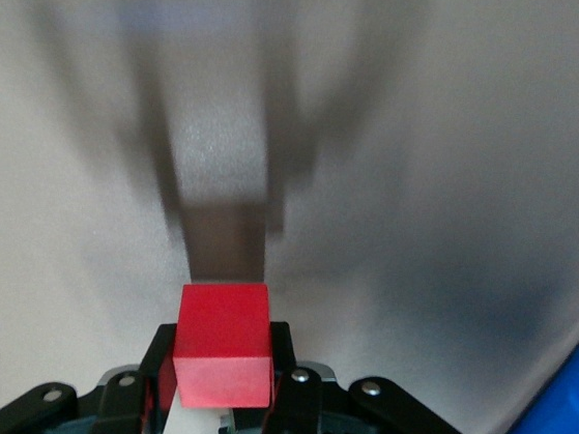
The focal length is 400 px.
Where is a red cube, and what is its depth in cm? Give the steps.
Location: (222, 345)
Edge pixels: (223, 284), (223, 407)
Span in pixels = 407 - 284 = 123 px
Physical span ≈ 4.7 cm
Distance from the camera = focal length × physical span / span in pixels = 400 × 4.7 / 123 = 15.3 cm
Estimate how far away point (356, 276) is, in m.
0.200
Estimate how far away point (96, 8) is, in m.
0.123
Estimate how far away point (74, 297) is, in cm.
19.3
